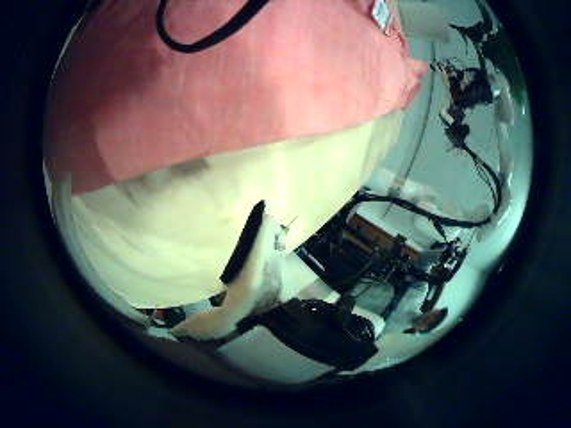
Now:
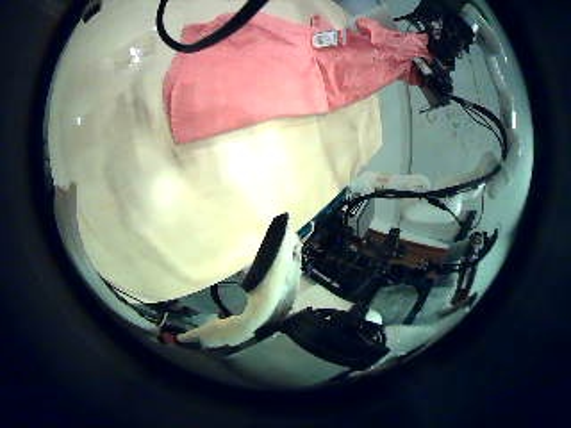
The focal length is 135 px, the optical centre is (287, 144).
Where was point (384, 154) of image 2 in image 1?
[389, 147]
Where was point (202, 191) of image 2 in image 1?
[221, 216]
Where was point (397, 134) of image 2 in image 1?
[407, 132]
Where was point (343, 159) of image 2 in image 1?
[372, 156]
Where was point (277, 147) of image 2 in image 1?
[332, 143]
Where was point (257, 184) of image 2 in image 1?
[299, 194]
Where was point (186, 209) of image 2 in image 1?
[195, 240]
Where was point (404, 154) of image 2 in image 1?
[408, 153]
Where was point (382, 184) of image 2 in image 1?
[398, 186]
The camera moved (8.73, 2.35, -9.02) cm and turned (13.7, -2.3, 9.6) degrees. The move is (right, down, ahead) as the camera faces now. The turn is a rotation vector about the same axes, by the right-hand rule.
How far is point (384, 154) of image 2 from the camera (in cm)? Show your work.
Match in image 1: (389, 147)
Lens distortion: too large to triangulate
Depth ≈ 108.6 cm
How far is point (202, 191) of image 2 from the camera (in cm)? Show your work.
Match in image 1: (221, 216)
Lens distortion: too large to triangulate
Depth ≈ 17.6 cm
